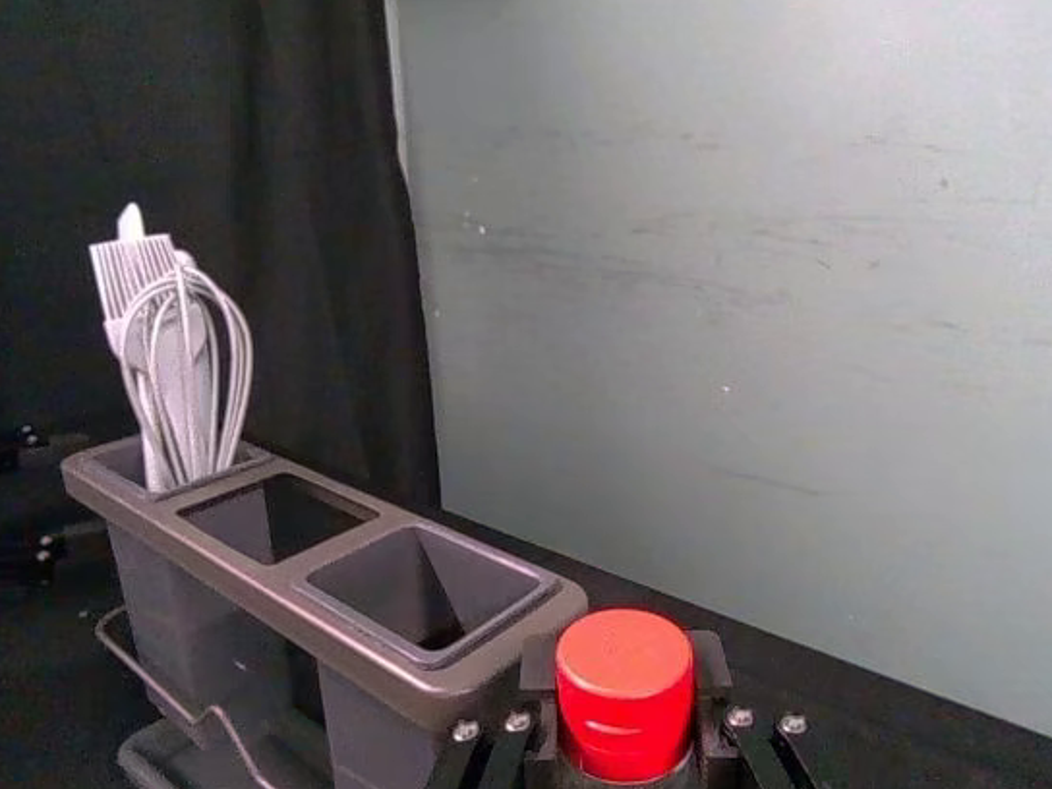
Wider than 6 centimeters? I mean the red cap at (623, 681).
No.
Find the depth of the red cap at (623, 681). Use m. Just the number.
0.137
